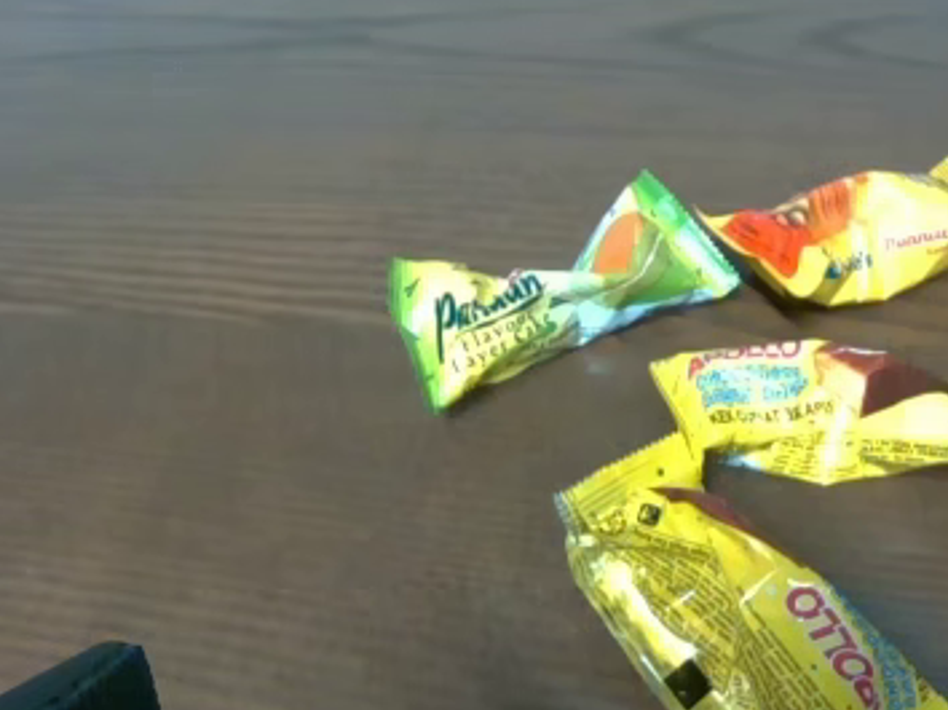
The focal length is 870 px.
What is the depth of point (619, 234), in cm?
32.0
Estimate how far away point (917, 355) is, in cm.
30.8
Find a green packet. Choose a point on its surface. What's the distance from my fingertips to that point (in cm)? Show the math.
Where the fingertips would meet: pixel (538, 695), depth ≈ 9.5 cm
Green packet: pixel (483, 322), depth ≈ 29.3 cm
Ahead = object depth - fingertip depth = 29.3 - 9.5 = 19.8 cm
Right of the fingertips ≈ -2.0 cm
Down from the fingertips ≈ -5.5 cm
Total distance = √(ahead² + right² + down²) = √(19.8² + (-2.0)² + (-5.5)²) = 20.6 cm
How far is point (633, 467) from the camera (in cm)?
24.7
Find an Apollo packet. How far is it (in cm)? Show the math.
Position in the image: (818, 411)
Edges: (841, 347), (854, 478)
Size in pixels = √((854 - 841)² + (478 - 347)²) = 132 px
True size ≈ 4.1 cm
Distance = focal length × true size / size in pixels = 870 × 4.1 / 132 = 27.0 cm
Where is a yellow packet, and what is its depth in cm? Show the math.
Position in the image: (794, 692)
Edges: (667, 708), (808, 568)
Size in pixels = √((808 - 667)² + (708 - 568)²) = 199 px
True size ≈ 5.0 cm
Distance = focal length × true size / size in pixels = 870 × 5.0 / 199 = 21.9 cm
